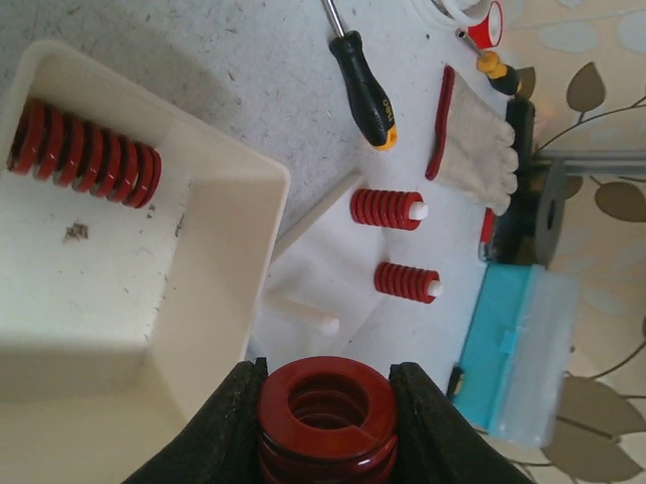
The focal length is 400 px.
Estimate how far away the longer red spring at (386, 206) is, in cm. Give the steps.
Physical size ≈ 2.8 cm
Edge pixels: (385, 226), (387, 190)
Size in pixels = √((387 - 385)² + (226 - 190)²) = 36 px
Depth = focal length × physical size / size in pixels = 400 × 2.8 / 36 = 31.1 cm
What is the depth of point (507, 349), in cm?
58.5
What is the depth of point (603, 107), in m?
0.645
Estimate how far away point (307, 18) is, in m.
0.278
